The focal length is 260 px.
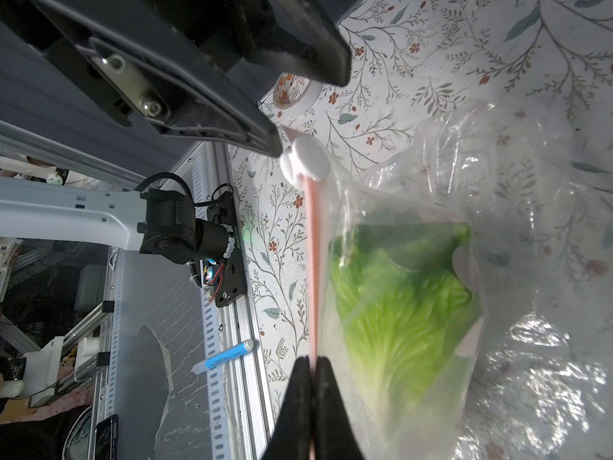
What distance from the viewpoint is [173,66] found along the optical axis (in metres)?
0.099

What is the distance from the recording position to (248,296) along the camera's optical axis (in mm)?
421

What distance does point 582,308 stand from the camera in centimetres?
19.3

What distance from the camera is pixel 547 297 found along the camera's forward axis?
0.678ft

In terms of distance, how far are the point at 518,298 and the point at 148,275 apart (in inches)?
27.82

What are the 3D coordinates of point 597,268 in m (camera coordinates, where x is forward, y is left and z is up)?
(0.193, -0.227, -0.028)

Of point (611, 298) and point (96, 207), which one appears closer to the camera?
point (611, 298)

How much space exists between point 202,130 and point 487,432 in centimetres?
30.0

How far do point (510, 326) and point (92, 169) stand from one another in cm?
81.7

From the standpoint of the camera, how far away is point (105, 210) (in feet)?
1.080

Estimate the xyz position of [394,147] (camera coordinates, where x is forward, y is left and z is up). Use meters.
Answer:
(0.322, -0.112, 0.099)

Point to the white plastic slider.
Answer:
(305, 165)

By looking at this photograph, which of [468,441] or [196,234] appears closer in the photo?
[468,441]

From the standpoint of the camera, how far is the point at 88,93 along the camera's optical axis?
0.416ft

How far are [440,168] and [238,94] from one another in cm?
24.9

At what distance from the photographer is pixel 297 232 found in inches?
15.25

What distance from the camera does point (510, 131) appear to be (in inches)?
9.77

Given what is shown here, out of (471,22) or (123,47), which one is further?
(471,22)
